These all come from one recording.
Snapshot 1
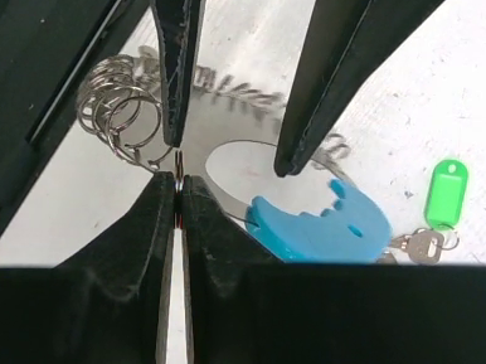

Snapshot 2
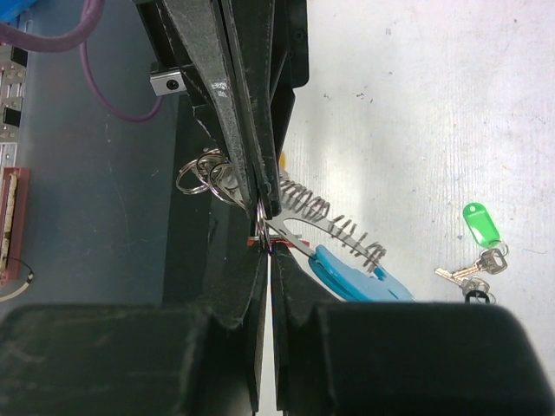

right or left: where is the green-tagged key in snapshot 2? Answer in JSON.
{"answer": "right"}
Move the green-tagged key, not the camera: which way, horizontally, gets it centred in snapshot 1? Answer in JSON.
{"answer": "left"}
